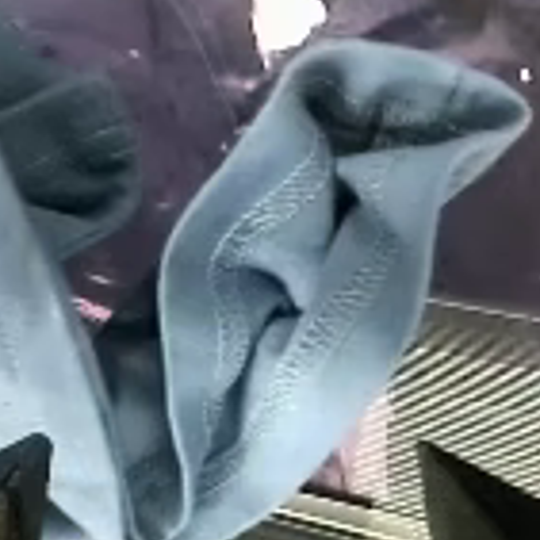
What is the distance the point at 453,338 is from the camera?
0.772ft

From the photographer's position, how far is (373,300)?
0.205 metres

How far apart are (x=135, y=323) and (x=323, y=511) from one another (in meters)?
0.093

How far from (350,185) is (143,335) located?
0.286ft

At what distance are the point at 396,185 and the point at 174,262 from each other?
56mm

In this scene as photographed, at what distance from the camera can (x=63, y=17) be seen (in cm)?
21.5

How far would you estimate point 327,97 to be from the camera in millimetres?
204

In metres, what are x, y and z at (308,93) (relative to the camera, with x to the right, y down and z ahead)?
(0.008, -0.039, 0.203)

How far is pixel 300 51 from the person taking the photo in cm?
20.3

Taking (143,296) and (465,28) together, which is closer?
(465,28)

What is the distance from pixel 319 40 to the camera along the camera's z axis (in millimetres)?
200

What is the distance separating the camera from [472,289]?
0.225 meters

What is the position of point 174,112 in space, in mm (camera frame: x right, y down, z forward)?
(-24, -39, 220)

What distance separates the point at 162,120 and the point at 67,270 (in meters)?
0.063

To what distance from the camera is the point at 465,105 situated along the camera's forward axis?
19.7 centimetres

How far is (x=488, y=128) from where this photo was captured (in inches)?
7.78

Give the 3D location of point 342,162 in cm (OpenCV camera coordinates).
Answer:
(1.6, -2.4, 20.5)

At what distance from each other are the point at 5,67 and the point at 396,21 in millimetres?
100

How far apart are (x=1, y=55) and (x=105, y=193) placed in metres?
0.044

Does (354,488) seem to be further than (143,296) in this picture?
No
